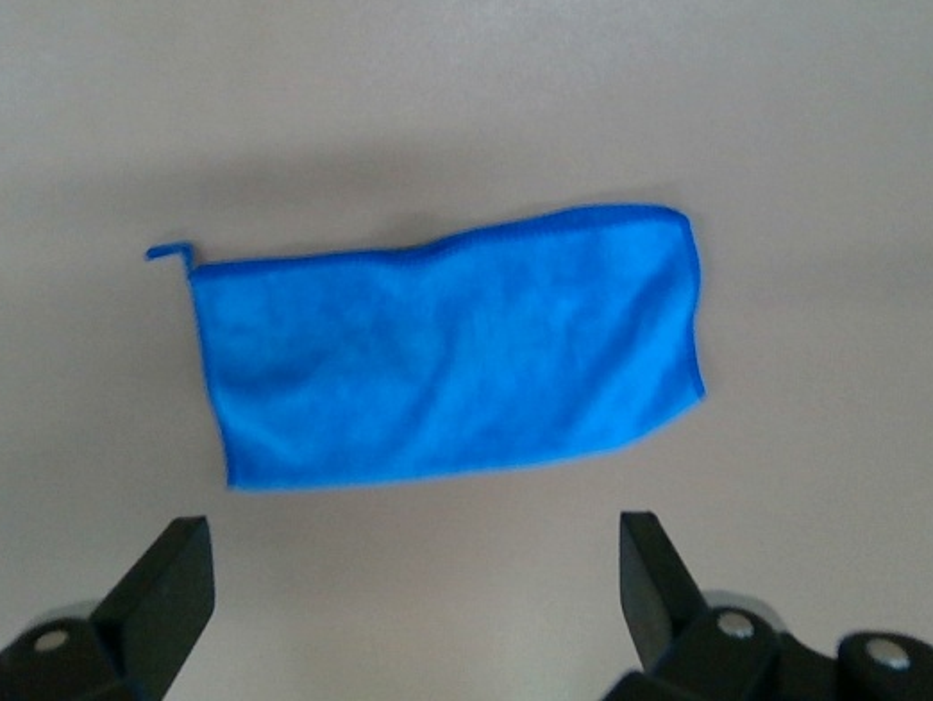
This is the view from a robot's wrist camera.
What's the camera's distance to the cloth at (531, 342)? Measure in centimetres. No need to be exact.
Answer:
40 centimetres
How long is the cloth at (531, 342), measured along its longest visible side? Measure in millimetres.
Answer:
282 millimetres
